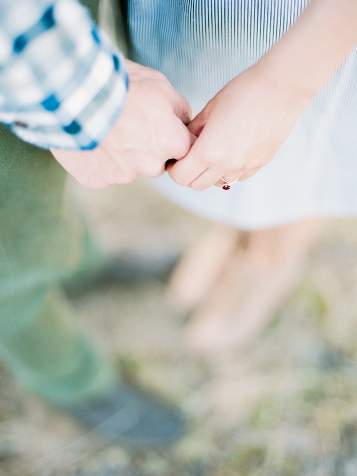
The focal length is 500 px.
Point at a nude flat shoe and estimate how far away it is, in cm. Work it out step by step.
Pixel: (241, 305)
Edges: (189, 349), (300, 258)
Size in pixels = sqrt((300 - 189)**2 + (349 - 258)**2) = 144 px
True size ~ 25.0 cm
Depth = focal length * true size / size in pixels = 500 * 25.0 / 144 = 86.8 cm
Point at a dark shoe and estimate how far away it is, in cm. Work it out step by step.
Pixel: (132, 418)
Edges: (67, 408), (183, 429)
Size in pixels = sqrt((183 - 67)**2 + (429 - 408)**2) = 118 px
True size ~ 17.6 cm
Depth = focal length * true size / size in pixels = 500 * 17.6 / 118 = 74.6 cm
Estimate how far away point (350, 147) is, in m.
0.596
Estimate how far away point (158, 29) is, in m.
0.545
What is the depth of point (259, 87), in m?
0.440
